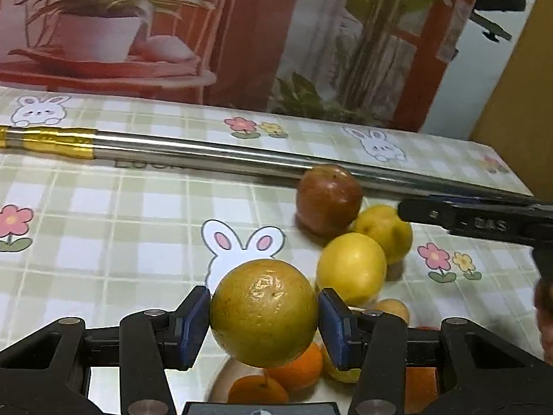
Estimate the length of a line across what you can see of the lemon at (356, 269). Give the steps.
Real size ≈ 5.3 cm
Edge pixels: (323, 250), (382, 284)
Size in pixels = sqrt((382 - 323)^2 + (284 - 250)^2) = 68 px
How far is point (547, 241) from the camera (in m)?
0.185
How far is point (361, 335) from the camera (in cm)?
10.3
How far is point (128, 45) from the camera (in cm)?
58.4
